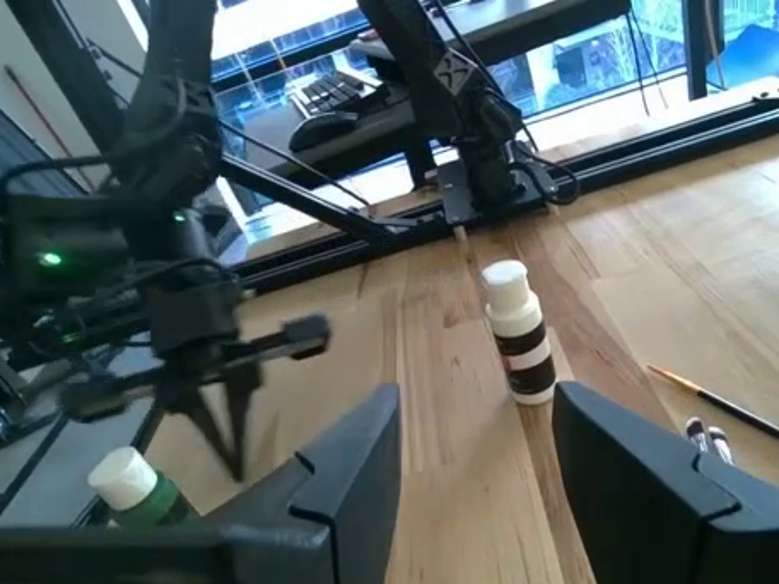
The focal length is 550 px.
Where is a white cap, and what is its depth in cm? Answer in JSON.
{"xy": [122, 477], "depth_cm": 28.9}
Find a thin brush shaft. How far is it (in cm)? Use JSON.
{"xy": [759, 424], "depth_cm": 31.0}
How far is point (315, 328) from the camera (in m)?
0.400
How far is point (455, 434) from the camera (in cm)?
37.7
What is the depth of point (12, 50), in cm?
300.6
